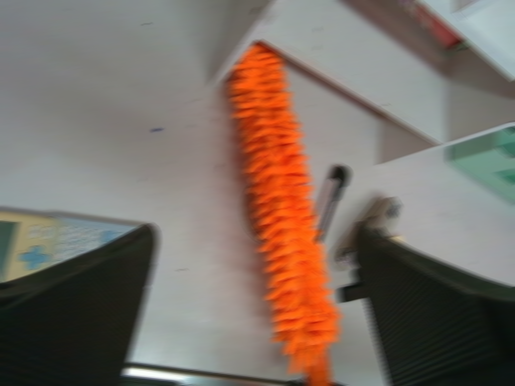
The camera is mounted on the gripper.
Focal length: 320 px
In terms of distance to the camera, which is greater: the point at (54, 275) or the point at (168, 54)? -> The point at (168, 54).
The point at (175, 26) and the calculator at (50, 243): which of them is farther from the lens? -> The point at (175, 26).
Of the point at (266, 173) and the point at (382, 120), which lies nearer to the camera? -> The point at (266, 173).
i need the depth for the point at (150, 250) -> About 14.2 cm.
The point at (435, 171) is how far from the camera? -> About 63.3 cm.
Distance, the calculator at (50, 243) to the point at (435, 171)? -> About 65.6 cm.
